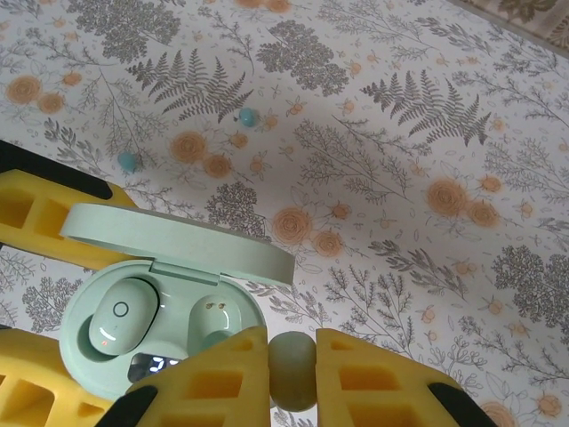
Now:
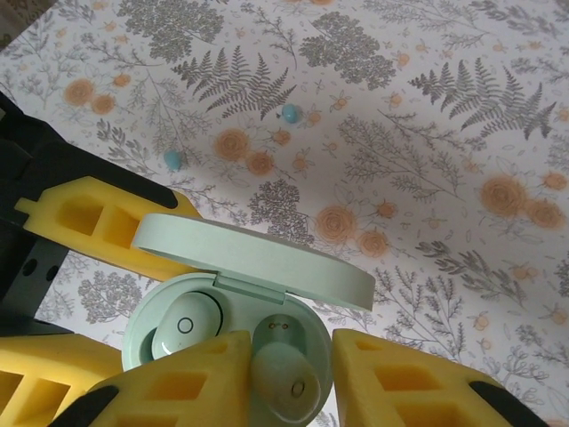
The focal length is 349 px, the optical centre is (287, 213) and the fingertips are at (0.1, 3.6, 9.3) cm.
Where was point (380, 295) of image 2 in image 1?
[335, 293]
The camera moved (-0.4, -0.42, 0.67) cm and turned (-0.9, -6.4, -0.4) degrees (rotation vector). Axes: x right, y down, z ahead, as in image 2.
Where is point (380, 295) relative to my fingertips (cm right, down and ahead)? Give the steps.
Match in image 1: (335, 293)
Lens distortion: small
With the camera's turn undone = (335, 293) rotated by (0.9, 6.4, 0.4) degrees = (375, 289)
Shift in y = 289 - 295 = -6 px, too small to triangulate
Depth ≈ 33.0 cm
Right of the camera ≈ 8.9 cm
Down from the camera ≈ 7.9 cm
From the fingertips = (right, down, depth) - fingertips = (8.9, 7.9, 33.0) - (0.1, 3.6, 9.3) = (8.8, 4.3, 23.7) cm
If I closed now, would that point be between the fingertips? no
